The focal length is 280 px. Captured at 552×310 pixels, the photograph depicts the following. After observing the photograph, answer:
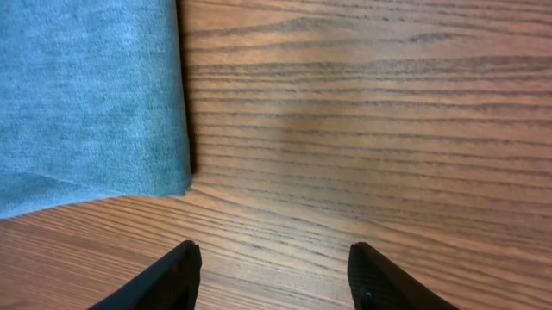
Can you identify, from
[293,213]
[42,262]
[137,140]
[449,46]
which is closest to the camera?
[449,46]

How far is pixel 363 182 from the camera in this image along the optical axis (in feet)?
0.596

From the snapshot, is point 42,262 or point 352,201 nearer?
point 352,201

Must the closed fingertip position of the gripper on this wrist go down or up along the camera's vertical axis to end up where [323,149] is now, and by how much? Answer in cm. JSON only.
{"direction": "up", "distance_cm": 3.8}

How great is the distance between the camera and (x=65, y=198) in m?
0.218

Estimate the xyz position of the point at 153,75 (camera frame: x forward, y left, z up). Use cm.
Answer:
(16.6, 7.2, 4.7)

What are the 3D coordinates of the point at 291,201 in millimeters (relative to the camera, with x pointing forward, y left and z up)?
(195, -12, -33)

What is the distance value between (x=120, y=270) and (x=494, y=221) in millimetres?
286

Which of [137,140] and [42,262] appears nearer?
[137,140]

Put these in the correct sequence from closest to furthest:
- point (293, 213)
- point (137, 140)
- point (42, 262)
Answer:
point (137, 140) < point (293, 213) < point (42, 262)

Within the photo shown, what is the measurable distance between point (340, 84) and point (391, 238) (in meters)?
0.108

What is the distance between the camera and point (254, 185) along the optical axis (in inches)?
7.74

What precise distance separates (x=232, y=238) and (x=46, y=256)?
0.185 metres

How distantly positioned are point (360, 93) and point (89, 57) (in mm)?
174

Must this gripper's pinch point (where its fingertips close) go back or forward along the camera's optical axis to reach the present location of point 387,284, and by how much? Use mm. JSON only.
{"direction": "back", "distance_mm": 30}

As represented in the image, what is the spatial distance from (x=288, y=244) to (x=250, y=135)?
0.276 feet

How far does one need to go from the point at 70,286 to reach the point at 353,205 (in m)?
0.269

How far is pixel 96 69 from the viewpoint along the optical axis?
7.04 inches

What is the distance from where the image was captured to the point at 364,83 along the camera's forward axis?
0.543ft

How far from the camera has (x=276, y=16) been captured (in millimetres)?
165

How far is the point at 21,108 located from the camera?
0.211 m

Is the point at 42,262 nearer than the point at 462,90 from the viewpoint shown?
No

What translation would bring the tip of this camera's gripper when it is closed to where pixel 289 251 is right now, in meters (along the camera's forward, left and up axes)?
(0.111, -0.012, -0.037)

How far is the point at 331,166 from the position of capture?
18.3 centimetres

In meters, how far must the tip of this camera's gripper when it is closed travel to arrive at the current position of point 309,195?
0.099

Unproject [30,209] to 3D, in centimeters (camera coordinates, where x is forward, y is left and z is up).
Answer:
(23.3, 20.5, -4.7)

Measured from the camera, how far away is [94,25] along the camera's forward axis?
172mm
